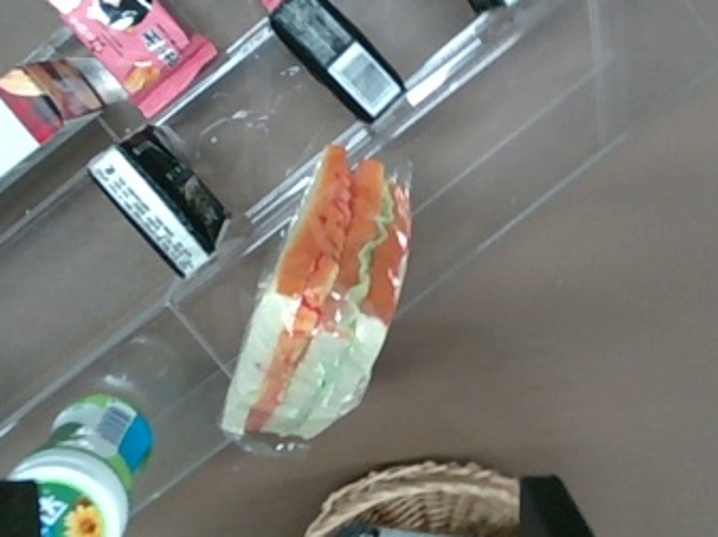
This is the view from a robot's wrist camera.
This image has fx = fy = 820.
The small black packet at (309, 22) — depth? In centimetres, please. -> 39.7 cm
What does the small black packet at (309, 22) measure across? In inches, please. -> 1.2 in
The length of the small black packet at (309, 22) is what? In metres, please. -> 0.072 m
